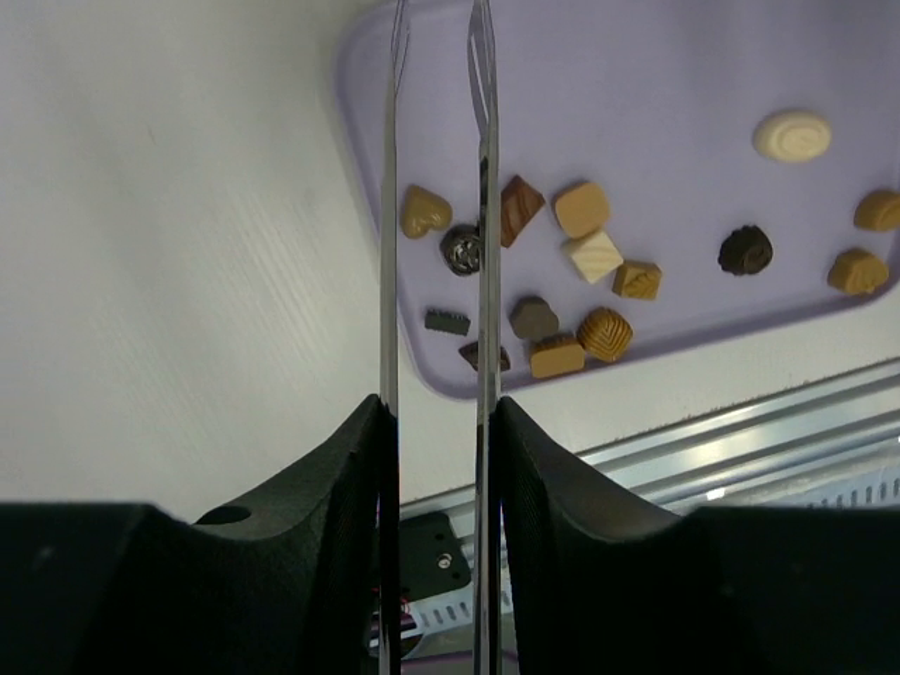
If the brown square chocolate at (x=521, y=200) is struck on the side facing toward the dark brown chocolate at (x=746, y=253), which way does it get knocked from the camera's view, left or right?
left
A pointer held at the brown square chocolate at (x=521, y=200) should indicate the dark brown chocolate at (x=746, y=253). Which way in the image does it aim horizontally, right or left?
right
